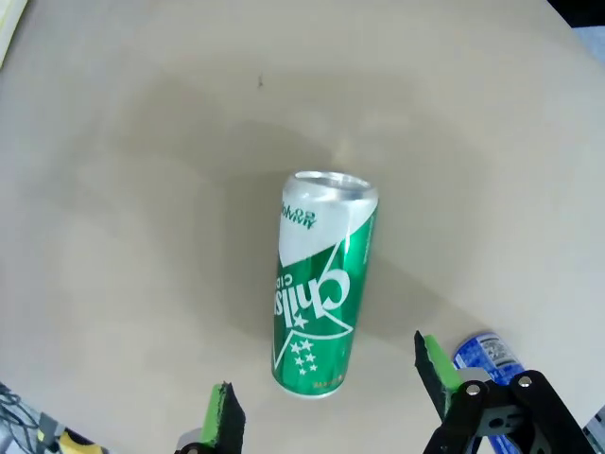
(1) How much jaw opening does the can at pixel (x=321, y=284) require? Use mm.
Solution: 50 millimetres.
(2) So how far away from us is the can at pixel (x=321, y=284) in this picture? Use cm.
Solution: 17.7 centimetres.
